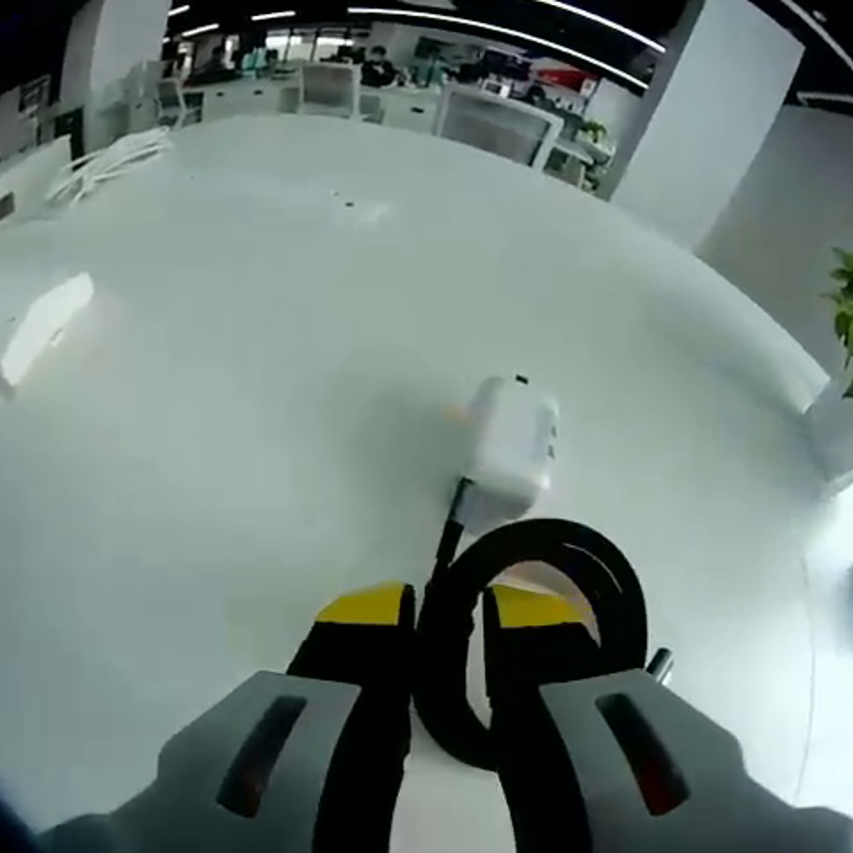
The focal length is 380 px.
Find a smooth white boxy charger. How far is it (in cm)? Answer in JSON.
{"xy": [514, 418], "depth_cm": 14.5}
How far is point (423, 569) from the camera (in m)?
0.14
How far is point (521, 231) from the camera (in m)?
0.38
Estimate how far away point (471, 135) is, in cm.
110.1
